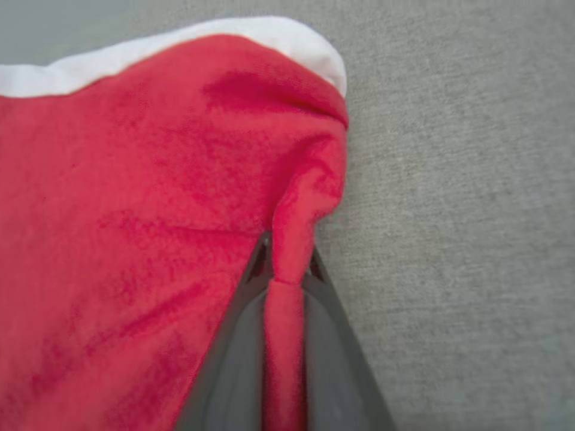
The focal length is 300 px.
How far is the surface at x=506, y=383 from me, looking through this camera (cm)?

I'd estimate 8.1 centimetres.

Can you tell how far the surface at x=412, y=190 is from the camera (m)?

Somewhere near 0.103 metres.

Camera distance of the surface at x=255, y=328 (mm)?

That's 66 millimetres.

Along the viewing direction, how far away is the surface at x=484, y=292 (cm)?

8.9 centimetres, roughly.

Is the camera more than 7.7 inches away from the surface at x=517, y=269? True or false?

False.

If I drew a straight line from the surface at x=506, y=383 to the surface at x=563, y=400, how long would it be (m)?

Approximately 0.014 metres.

